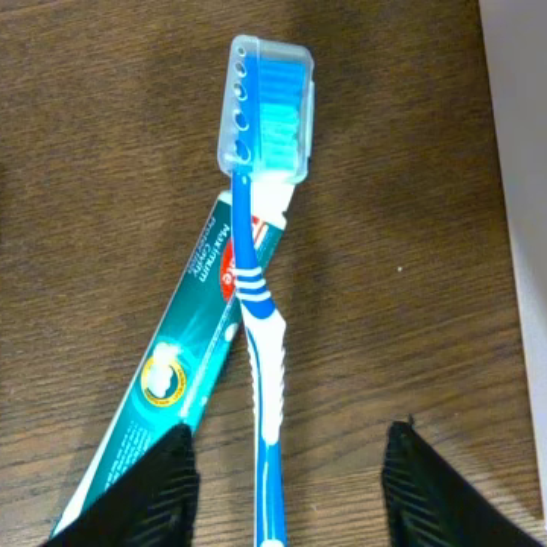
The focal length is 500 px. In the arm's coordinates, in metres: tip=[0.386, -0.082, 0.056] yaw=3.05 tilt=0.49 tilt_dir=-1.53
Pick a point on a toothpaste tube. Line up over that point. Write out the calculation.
Toothpaste tube: pixel (169, 389)
Where the gripper would land: (305, 385)
Offset right in the image ≈ -0.039 m
Offset up in the image ≈ 0.001 m
Image right, in the arm's axes = (cos(yaw), sin(yaw)) = (cos(3.05), sin(3.05)) = (-0.996, 0.091)
Image up, in the arm's axes = (-sin(yaw), cos(yaw)) = (-0.091, -0.996)
Move = offset right × image right + offset up × image up = -0.039 × (-0.996, 0.091) + 0.001 × (-0.091, -0.996) = (0.039, -0.005) m
Target = tip + move = (0.386, -0.082) + (0.039, -0.005) = (0.425, -0.087) m
Distance to move = √(0.039² + (-0.005)²) = 0.039 m
Lined up to begin with (within 0.02 m)? 0.039 ≥ 0.02, so no
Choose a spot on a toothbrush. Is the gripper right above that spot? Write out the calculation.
Toothbrush: pixel (268, 105)
Where the gripper would land: (305, 385)
Offset right in the image ≈ -0.008 m
Offset up in the image ≈ 0.079 m
Image right, in the arm's axes = (cos(yaw), sin(yaw)) = (cos(3.05), sin(3.05)) = (-0.996, 0.091)
Image up, in the arm's axes = (-sin(yaw), cos(yaw)) = (-0.091, -0.996)
Move = offset right × image right + offset up × image up = -0.008 × (-0.996, 0.091) + 0.079 × (-0.091, -0.996) = (0.001, -0.079) m
Target = tip + move = (0.386, -0.082) + (0.001, -0.079) = (0.387, -0.161) m
Distance to move = √(0.001² + (-0.079)²) = 0.079 m
Lined up (within 0.02 m)? 0.079 ≥ 0.02, so no
